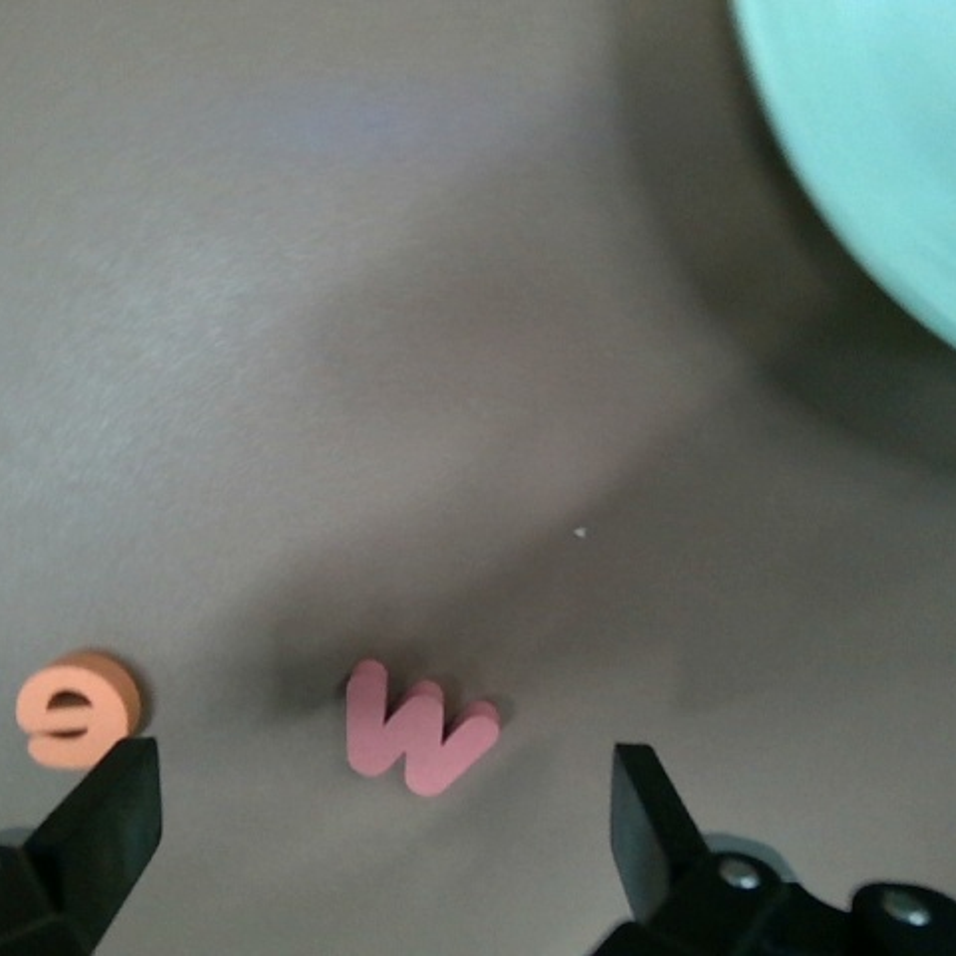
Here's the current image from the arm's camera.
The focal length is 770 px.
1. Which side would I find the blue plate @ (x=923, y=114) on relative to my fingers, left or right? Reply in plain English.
That's right.
